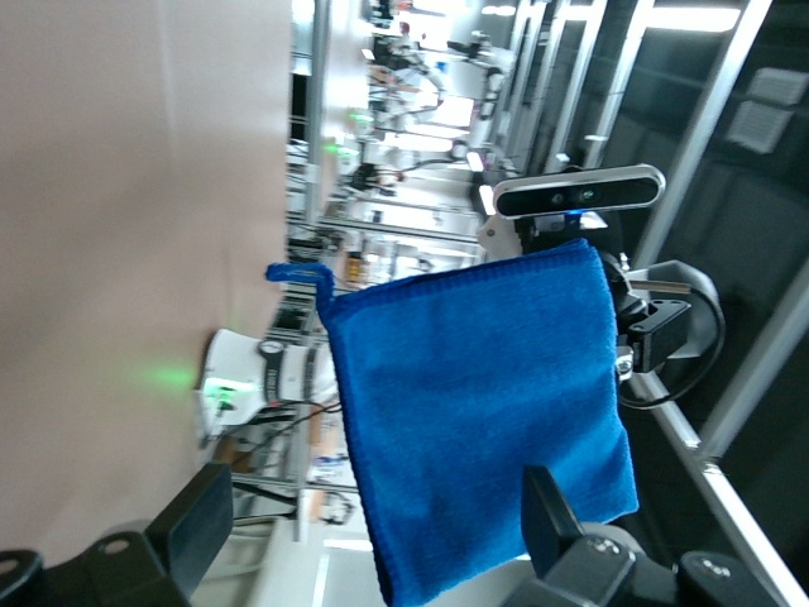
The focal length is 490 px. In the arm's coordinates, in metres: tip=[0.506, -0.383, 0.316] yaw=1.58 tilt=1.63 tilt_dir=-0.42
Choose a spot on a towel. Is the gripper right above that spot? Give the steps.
Towel: pixel (480, 419)
Going straight down, the gripper lands: left of the image
Offset right in the image ≈ -0.001 m
Offset up in the image ≈ -0.045 m
Image right, in the arm's axes = (cos(yaw), sin(yaw)) = (cos(1.58), sin(1.58)) = (-0.009, 1.000)
Image up, in the arm's axes = (-sin(yaw), cos(yaw)) = (-1.000, -0.009)
Move = offset right × image right + offset up × image up = -0.001 × (-0.009, 1.000) + (-0.045) × (-1.000, -0.009) = (0.045, -0.001) m
New position = tip + move = (0.506, -0.383) + (0.045, -0.001) = (0.551, -0.384) m
Length of the move = √(0.045² + (-0.001)²) = 0.045 m
Lined up (within 0.02 m)? 0.045 ≥ 0.02, so no
